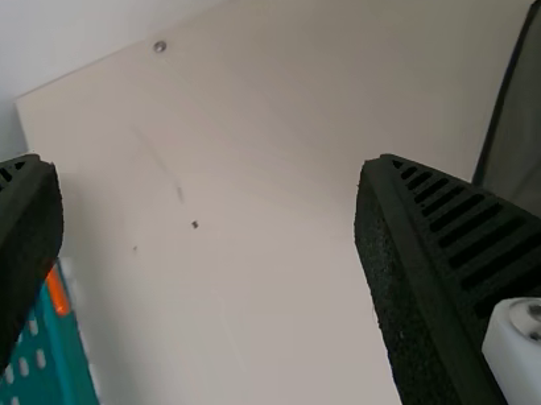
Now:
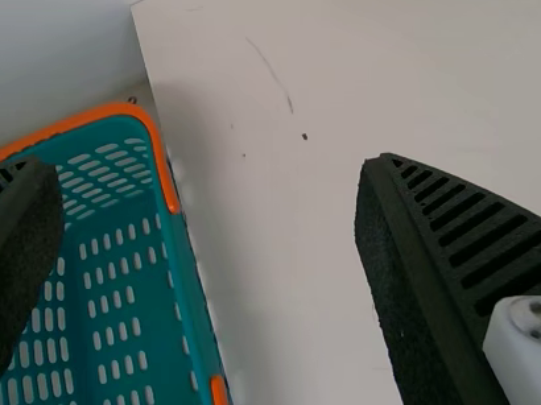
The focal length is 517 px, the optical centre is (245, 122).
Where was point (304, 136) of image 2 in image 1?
[194, 225]
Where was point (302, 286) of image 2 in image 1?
[198, 378]
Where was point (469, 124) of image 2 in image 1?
[342, 204]
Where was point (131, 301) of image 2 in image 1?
out of view
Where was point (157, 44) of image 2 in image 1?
[43, 137]
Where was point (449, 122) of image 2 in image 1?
[325, 202]
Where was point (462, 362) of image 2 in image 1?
on the gripper
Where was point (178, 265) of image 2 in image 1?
[68, 370]
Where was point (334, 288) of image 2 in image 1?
[229, 375]
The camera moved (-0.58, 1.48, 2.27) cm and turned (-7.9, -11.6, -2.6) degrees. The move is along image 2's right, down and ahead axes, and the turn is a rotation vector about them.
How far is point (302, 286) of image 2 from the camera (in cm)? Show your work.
Same point in image 1: (198, 378)
Lens distortion: small
With the camera's turn undone = (198, 378) rotated by (7.9, 11.6, 2.6) degrees = (293, 294)
Shift in x = 293 - 302 = -9 px, too small to triangulate
Depth by eye ≈ 41.6 cm
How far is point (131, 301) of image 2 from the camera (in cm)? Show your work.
Same point in image 1: out of view, so can't triangulate
Depth by eye ≈ 59.5 cm
